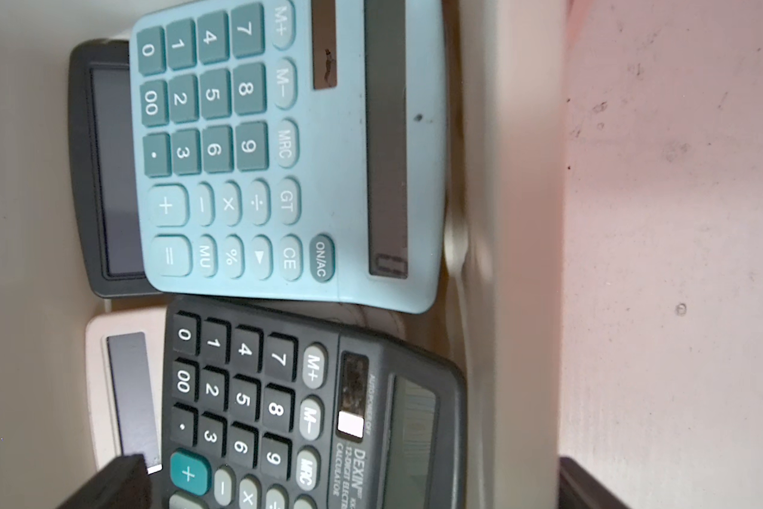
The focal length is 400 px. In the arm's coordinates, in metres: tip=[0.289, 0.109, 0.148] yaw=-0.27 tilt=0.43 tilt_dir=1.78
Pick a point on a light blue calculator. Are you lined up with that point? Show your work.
Light blue calculator: pixel (285, 129)
Spot straight below the gripper: (384, 382)
Gap right in the picture ≈ -0.041 m
Gap up in the picture ≈ 0.090 m
Picture right, in the arm's axes = (cos(yaw), sin(yaw)) = (cos(-0.27), sin(-0.27)) = (0.964, -0.267)
Picture up, in the arm's axes = (-sin(yaw), cos(yaw)) = (0.267, 0.964)
Move = gap right · picture right + gap up · picture up = -0.041 · (0.964, -0.267) + 0.090 · (0.267, 0.964) = (-0.015, 0.098) m
Goal = tip + move = (0.289, 0.109) + (-0.015, 0.098) = (0.274, 0.207) m
Distance to move = √((-0.015)² + 0.098²) = 0.099 m
Lined up (within 0.02 m)? 0.099 ≥ 0.02, so no
